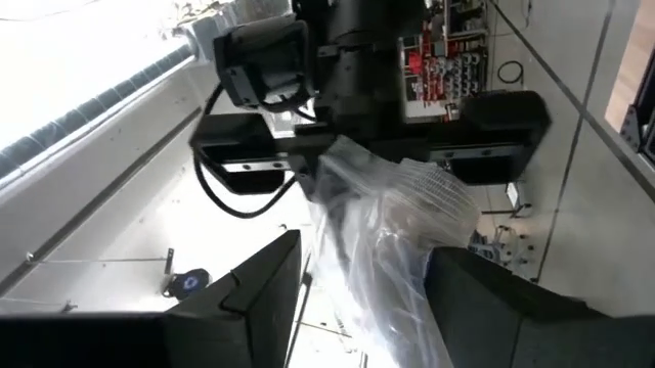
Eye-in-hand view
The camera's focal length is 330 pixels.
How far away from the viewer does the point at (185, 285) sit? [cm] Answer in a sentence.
The point at (185, 285) lies at roughly 233.5 cm from the camera.
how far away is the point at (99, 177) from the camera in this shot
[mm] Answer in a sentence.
From the lens, the point at (99, 177) is about 2102 mm away.
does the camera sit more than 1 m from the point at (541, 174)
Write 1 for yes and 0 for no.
1
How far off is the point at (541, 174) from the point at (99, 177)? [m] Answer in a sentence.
A string stretched from the point at (99, 177) to the point at (541, 174) would measure 3.765 m.
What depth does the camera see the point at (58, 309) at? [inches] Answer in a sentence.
The depth of the point at (58, 309) is 73.9 in.
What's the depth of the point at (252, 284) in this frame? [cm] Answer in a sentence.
The point at (252, 284) sits 6.9 cm from the camera.
